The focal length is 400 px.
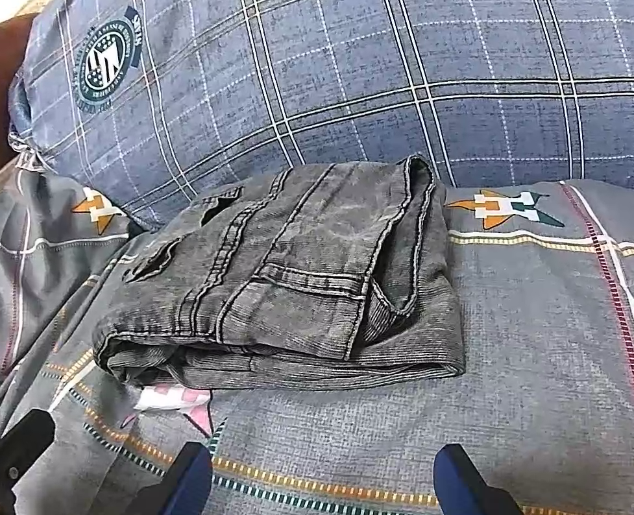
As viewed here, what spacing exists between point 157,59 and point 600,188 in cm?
53.0

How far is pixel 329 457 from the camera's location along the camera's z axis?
0.176 m

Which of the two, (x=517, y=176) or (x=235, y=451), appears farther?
(x=517, y=176)

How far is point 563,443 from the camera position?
14.4 cm

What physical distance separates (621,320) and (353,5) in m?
0.380

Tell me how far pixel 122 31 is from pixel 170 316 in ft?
1.549

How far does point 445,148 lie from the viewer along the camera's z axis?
1.314 feet

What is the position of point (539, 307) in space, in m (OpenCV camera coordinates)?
(0.134, 0.025, 0.213)

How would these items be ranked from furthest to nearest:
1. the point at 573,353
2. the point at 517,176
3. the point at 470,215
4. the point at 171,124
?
1. the point at 171,124
2. the point at 517,176
3. the point at 470,215
4. the point at 573,353

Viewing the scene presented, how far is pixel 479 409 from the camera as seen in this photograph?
0.173 meters

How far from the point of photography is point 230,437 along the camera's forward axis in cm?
19.4

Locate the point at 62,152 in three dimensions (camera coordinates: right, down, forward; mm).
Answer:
(-396, -189, 528)

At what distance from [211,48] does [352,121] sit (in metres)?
0.195

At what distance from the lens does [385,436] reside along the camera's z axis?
0.580 feet

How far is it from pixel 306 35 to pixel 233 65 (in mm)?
92

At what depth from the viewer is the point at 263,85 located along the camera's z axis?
42.2 cm

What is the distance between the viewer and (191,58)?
1.424 feet

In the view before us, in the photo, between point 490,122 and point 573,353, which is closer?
point 573,353

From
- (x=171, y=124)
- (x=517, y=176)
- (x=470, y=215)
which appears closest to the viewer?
(x=470, y=215)

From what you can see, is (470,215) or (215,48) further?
(215,48)

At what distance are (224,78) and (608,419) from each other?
18.78 inches

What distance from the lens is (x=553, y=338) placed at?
0.629 ft

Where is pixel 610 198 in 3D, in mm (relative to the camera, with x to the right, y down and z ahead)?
(275, -72, 305)
